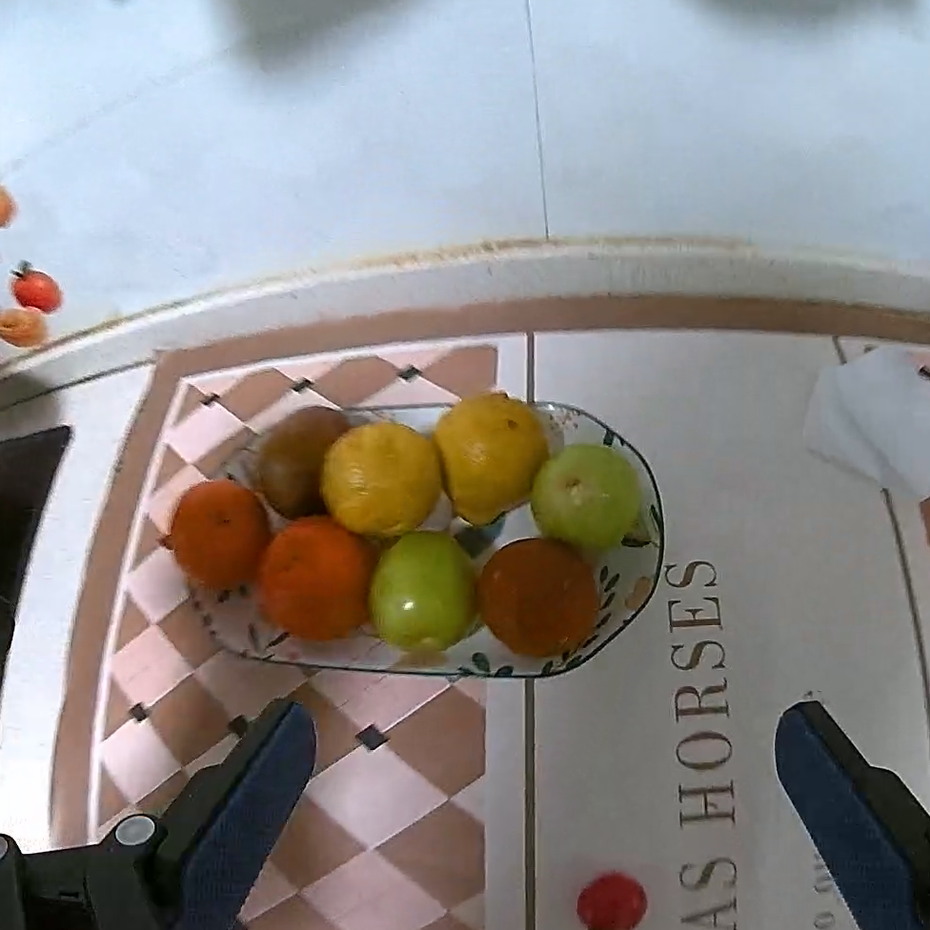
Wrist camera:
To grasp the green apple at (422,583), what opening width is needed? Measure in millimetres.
48
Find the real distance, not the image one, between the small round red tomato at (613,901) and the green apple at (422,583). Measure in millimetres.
171
